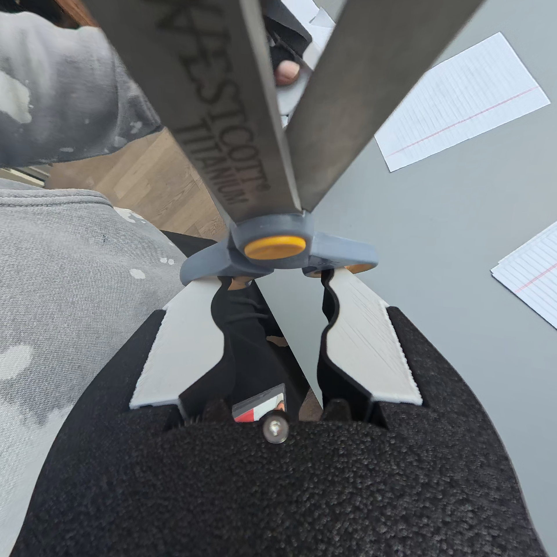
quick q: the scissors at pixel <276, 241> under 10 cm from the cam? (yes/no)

Yes.

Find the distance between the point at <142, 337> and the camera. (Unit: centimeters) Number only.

7.9

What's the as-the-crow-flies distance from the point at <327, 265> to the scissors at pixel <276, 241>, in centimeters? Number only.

4.2

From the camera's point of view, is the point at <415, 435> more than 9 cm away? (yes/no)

No.

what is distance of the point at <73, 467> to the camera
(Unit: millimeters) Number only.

49

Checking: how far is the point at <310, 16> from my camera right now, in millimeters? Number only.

427

